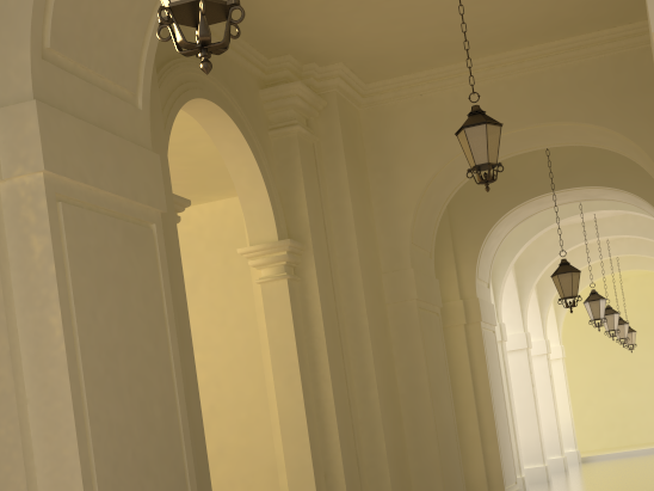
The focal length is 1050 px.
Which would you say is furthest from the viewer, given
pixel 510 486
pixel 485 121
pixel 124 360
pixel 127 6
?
pixel 510 486

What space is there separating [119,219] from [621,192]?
12910 mm

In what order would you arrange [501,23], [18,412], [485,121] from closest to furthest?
[18,412]
[485,121]
[501,23]

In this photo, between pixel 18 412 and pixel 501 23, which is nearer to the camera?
pixel 18 412

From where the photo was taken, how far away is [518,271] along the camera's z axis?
27.6 metres

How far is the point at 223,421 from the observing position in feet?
65.7

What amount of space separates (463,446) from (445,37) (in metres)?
7.84

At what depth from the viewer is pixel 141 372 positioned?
7047mm

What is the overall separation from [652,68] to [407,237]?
392 centimetres

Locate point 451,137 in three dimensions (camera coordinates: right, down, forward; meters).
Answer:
(1.72, -1.46, 14.54)

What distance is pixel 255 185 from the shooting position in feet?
41.9

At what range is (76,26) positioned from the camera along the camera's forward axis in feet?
23.2

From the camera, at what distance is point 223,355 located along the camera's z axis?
2020 cm

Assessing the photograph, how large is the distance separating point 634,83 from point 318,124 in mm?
4191

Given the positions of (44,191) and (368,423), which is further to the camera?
(368,423)

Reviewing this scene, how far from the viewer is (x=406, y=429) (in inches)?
559

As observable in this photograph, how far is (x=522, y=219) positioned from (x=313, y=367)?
8070 millimetres

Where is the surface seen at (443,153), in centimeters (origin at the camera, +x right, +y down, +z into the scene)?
(161, -125, 1455)

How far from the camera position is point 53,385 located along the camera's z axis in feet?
20.6

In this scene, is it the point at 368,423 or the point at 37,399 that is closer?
the point at 37,399

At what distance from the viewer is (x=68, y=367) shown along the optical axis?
6277mm

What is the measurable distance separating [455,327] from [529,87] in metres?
5.66

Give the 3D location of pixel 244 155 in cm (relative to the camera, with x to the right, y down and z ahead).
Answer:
(-95, -102, 1261)
